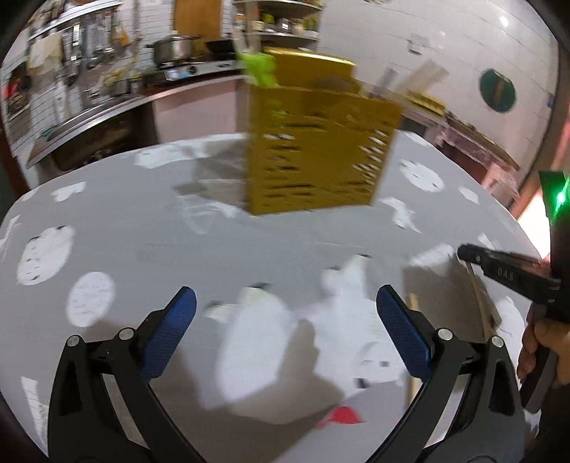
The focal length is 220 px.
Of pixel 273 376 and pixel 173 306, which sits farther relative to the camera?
pixel 273 376

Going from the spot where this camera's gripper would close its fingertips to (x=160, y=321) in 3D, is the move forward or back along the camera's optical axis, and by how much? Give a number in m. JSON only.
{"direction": "back", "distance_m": 0.058}

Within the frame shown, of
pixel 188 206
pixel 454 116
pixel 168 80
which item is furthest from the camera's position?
pixel 454 116

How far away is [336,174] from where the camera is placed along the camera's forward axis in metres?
0.216

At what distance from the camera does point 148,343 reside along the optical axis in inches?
2.36

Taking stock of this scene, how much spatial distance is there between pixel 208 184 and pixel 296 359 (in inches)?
8.29

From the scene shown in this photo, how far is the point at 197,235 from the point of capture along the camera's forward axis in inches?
7.82

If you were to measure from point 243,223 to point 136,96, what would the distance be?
0.980m

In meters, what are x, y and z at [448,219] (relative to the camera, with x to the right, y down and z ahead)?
(0.241, -0.012, 0.260)

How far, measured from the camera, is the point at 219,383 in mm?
114

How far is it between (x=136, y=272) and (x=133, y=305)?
0.032m

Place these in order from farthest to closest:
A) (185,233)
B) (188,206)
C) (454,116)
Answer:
(454,116)
(188,206)
(185,233)

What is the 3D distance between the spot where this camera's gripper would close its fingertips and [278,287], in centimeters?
4.4

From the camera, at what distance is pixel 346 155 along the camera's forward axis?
202mm

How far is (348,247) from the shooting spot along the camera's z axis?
0.681 ft

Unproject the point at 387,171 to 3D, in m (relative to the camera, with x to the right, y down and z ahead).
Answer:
(0.167, -0.092, 0.325)

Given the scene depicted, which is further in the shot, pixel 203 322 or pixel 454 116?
pixel 454 116

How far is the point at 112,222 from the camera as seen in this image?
194 mm

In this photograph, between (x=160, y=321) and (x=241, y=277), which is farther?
(x=241, y=277)

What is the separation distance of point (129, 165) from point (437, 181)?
0.530 m

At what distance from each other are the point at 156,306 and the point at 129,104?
0.875 m

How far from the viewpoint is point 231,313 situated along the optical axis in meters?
0.152

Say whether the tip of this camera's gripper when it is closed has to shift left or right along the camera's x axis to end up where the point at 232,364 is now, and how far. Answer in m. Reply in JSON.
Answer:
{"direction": "left", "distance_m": 0.035}

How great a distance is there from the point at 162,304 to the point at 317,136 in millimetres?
191

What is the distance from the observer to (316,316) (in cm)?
15.7

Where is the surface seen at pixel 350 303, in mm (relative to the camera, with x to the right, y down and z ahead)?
(53, 62, 166)

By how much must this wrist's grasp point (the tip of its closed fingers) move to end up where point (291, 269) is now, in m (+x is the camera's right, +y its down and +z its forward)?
(0.006, 0.001, 0.055)
